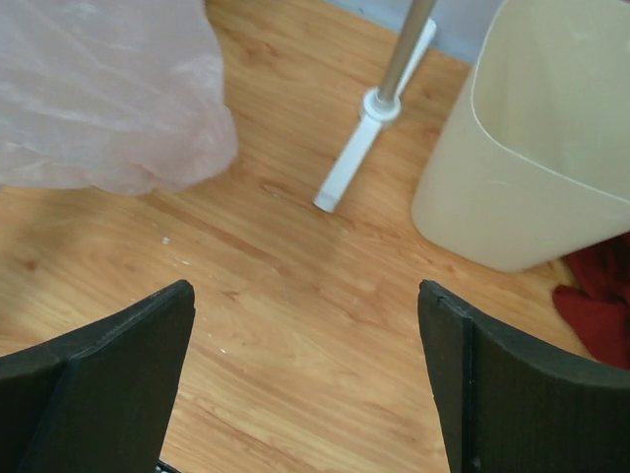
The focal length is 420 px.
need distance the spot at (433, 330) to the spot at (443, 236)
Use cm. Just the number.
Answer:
42.4
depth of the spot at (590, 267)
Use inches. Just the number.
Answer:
21.8
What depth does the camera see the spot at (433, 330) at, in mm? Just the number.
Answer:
128
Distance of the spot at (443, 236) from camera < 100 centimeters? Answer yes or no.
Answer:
Yes
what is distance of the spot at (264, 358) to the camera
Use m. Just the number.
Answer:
0.526
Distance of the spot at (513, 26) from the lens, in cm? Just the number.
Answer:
41.6
